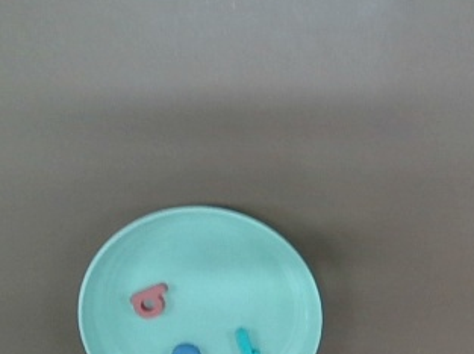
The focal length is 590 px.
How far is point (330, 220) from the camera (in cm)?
48.8
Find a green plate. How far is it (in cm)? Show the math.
Position in the image: (206, 348)
Edges: (79, 315), (321, 315)
Span in pixels = 321 − 79 = 242 px
Real span ≈ 19.8 cm
Distance = focal length × real span ÷ span in pixels = 590 × 19.8 ÷ 242 = 48.3 cm
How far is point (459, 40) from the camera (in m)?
0.448
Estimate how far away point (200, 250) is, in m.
0.484
